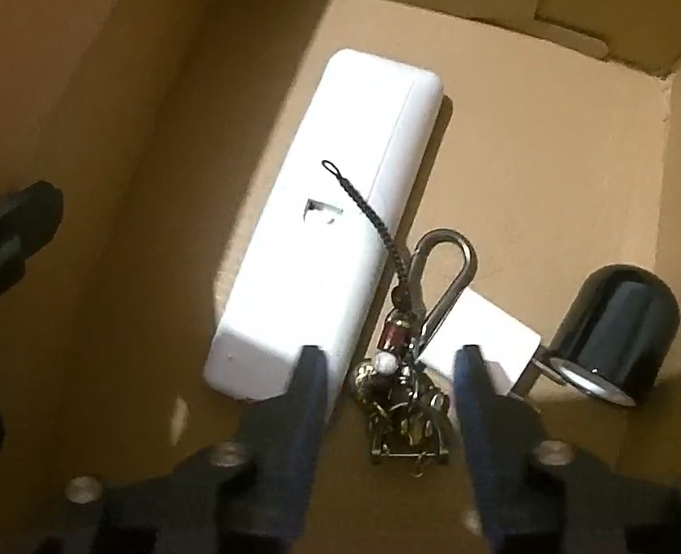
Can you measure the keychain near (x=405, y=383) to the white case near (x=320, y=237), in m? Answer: 0.055 m.
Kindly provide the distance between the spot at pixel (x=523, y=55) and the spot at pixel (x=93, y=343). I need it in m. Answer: 0.215 m.
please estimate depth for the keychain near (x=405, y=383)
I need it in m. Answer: 0.159 m.
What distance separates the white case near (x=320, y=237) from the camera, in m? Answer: 0.161 m.
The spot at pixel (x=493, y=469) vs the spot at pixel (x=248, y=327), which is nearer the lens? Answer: The spot at pixel (x=493, y=469).
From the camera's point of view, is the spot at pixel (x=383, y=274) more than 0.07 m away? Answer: Yes.
